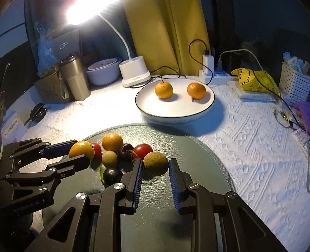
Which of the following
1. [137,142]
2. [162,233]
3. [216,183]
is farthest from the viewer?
[137,142]

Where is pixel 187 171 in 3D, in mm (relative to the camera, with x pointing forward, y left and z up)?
(162, -44, -63)

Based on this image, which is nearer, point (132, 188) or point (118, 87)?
point (132, 188)

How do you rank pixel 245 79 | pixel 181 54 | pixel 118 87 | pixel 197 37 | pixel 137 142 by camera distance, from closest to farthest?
pixel 137 142
pixel 245 79
pixel 197 37
pixel 181 54
pixel 118 87

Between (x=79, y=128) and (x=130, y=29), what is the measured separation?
1.197ft

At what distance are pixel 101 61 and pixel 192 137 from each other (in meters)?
0.484

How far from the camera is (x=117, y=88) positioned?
1.334 ft

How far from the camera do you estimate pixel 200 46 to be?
12.68 inches

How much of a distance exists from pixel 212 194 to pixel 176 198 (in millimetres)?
24

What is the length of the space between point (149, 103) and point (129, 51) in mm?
240

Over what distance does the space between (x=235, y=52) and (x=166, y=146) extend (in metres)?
0.335

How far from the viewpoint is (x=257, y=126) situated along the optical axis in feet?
0.644

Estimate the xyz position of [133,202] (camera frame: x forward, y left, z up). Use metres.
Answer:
(0.066, 0.013, -0.046)

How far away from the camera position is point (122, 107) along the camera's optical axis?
31.3cm

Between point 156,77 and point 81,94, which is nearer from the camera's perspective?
point 81,94

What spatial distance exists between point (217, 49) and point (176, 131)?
35.8 cm

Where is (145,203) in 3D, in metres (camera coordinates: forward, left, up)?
(0.137, 0.012, -0.095)

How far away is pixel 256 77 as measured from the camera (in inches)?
8.71

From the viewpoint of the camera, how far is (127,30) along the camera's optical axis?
35.5cm

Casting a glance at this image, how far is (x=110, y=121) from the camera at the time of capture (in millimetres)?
276

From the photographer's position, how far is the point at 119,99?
34.9cm

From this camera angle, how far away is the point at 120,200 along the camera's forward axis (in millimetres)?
67

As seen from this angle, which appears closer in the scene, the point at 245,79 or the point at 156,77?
the point at 245,79
